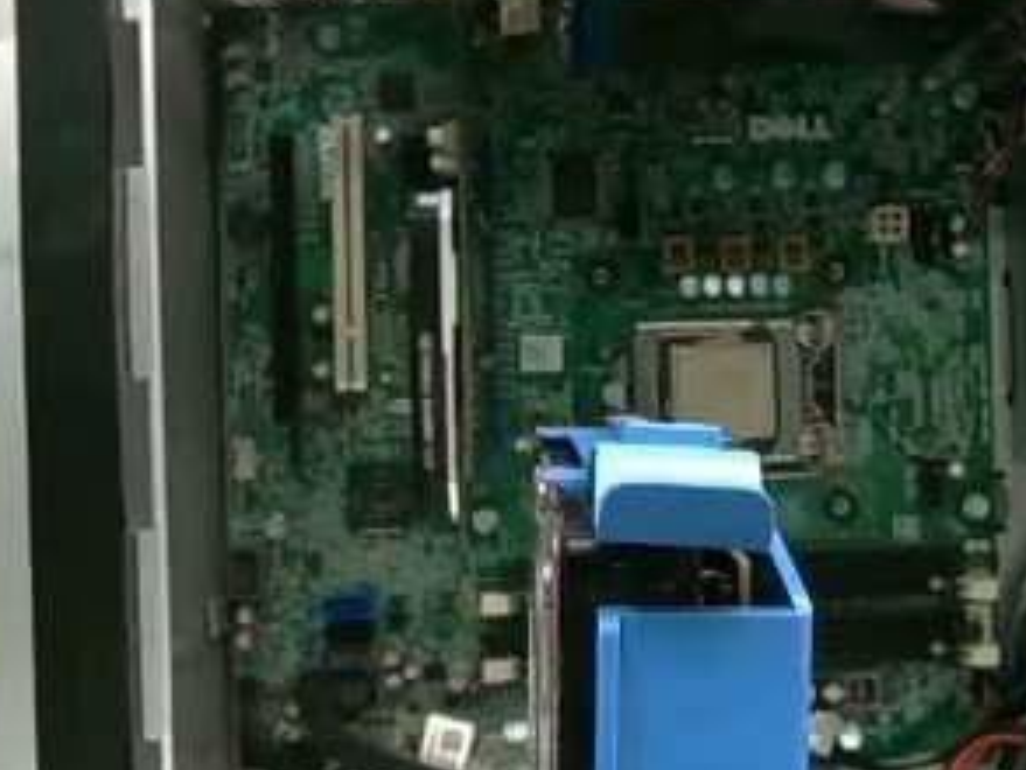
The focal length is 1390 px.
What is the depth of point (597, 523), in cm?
13.2
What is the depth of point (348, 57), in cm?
43.9
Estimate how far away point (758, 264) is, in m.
0.440
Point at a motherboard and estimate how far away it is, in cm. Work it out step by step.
Location: (590, 204)
Edges: (227, 358), (991, 370)
Apparent size = √((991 − 227)² + (370 − 358)²) = 764 px
Physical size ≈ 24.2 cm
Distance = focal length × physical size ÷ apparent size = 1390 × 24.2 ÷ 764 = 44.0 cm
